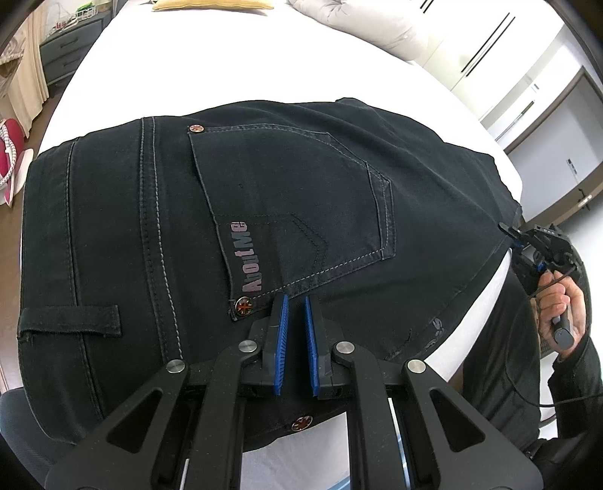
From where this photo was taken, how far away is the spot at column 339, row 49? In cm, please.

Estimated at 49.1 cm.

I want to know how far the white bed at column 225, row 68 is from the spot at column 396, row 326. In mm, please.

The distance is about 402 mm.

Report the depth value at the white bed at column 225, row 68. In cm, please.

Around 27.1 cm.

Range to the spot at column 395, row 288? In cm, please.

Looks like 16.0 cm.

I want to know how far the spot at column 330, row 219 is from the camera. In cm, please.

About 15.9 cm.

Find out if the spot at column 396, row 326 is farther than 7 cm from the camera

yes

